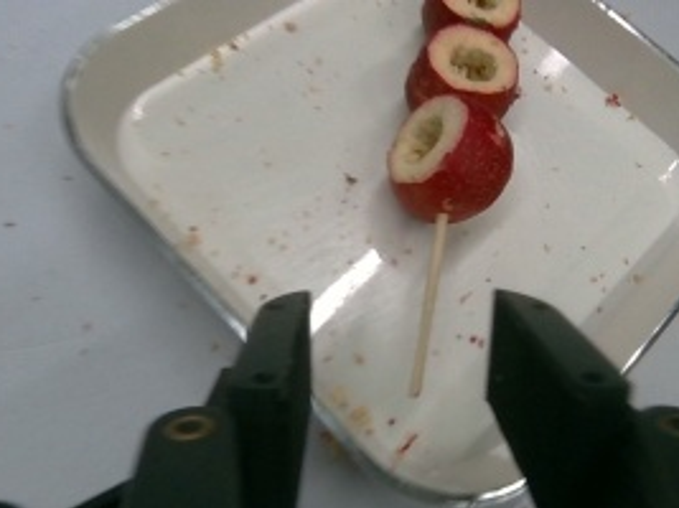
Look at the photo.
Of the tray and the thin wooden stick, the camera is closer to the thin wooden stick.
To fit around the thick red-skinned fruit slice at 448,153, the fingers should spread 29 millimeters.
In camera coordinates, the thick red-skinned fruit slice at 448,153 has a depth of 128 millimeters.
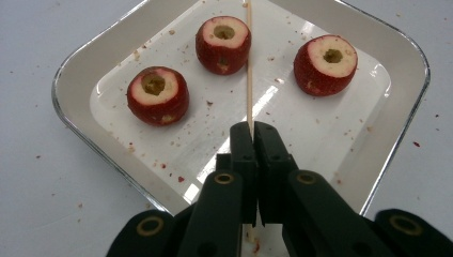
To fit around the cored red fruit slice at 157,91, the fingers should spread 27 millimeters.
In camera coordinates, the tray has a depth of 121 millimeters.
